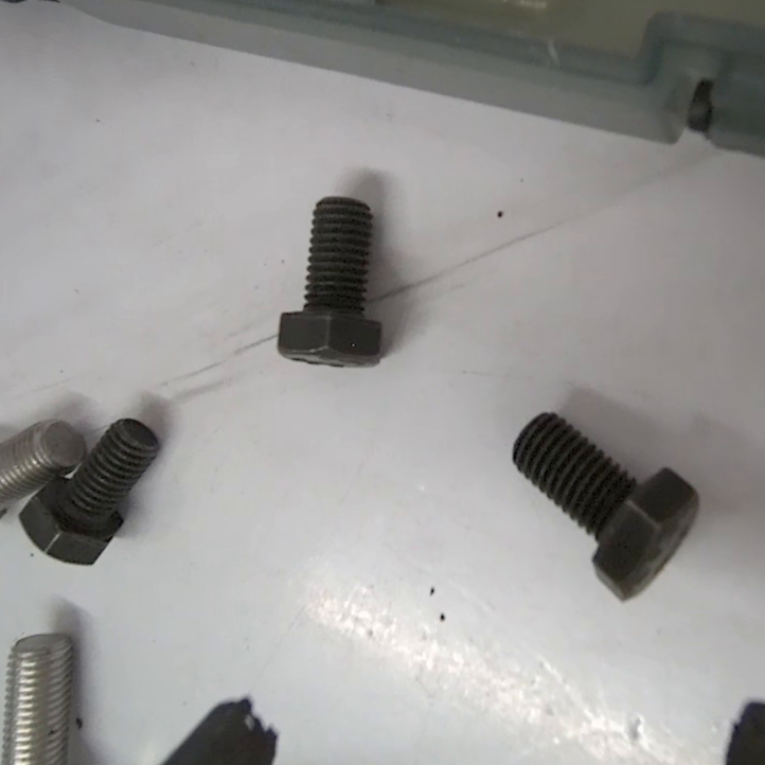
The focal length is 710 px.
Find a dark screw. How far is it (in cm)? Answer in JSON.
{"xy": [635, 515], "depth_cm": 12.2}
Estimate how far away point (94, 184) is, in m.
0.199
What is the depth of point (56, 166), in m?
0.205
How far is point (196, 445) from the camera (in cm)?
18.7
